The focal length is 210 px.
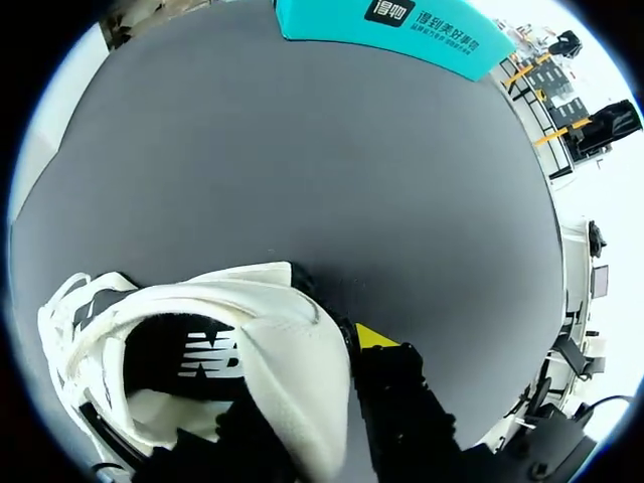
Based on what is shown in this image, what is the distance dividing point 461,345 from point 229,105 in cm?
33.8

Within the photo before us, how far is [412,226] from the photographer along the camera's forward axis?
7.02 inches

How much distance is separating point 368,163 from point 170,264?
0.598ft

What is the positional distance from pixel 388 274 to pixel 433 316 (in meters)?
0.07

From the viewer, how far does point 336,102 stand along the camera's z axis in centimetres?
17.2

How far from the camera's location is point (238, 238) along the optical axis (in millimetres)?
139

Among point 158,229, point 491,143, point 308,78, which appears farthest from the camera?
point 491,143

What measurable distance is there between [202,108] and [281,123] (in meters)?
0.08

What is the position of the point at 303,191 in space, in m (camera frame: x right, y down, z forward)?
(-0.026, -0.043, 0.155)

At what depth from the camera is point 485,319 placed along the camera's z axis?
199 millimetres

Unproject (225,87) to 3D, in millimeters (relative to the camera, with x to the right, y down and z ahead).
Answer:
(-111, -161, 144)

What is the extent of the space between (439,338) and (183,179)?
269 millimetres

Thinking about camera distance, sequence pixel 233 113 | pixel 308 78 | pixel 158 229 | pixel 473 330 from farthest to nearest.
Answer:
pixel 473 330 → pixel 308 78 → pixel 233 113 → pixel 158 229

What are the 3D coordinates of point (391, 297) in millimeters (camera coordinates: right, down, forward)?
(45, 41, 166)

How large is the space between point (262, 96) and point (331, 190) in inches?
4.71

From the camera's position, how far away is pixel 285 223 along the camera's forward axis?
0.15m

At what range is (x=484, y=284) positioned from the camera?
0.20 meters

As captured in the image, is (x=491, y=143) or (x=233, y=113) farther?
(x=491, y=143)

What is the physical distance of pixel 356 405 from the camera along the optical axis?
14.8 centimetres

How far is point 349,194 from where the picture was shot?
6.51 inches

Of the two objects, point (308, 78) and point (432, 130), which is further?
point (432, 130)

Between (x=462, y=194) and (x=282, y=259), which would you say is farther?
(x=462, y=194)

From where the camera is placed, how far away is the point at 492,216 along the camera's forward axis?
0.714 feet
